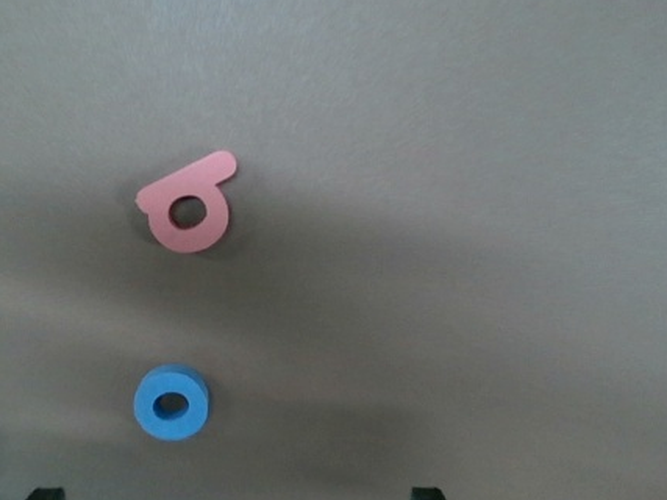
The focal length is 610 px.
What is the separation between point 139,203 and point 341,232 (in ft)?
0.212

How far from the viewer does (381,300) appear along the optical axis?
0.681 ft

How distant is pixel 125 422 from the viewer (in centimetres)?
20.2

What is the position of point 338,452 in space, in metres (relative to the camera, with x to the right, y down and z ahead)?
(0.002, 0.074, 0.218)

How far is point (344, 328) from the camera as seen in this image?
208 millimetres

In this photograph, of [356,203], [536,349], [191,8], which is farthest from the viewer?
[536,349]

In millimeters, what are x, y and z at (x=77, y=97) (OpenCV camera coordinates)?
(-77, -46, 177)

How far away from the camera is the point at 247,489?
8.50 inches

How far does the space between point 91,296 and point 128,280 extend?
0.53 inches

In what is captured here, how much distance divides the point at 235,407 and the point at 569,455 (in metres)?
0.128

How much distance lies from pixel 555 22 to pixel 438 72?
0.039 m

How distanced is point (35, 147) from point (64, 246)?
31mm

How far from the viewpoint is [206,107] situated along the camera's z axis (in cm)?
18.4

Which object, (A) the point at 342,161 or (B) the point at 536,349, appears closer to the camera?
(A) the point at 342,161

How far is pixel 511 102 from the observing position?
20.0cm

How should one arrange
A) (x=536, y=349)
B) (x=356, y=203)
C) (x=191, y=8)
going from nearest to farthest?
(x=191, y=8) < (x=356, y=203) < (x=536, y=349)

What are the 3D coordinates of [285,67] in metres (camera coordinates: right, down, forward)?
(-0.015, -0.055, 0.185)

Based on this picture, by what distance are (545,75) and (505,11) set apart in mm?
24

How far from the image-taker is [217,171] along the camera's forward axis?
0.598 feet

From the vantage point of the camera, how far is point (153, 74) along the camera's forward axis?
179 mm

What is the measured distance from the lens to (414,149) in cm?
19.8

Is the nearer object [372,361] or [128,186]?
[128,186]
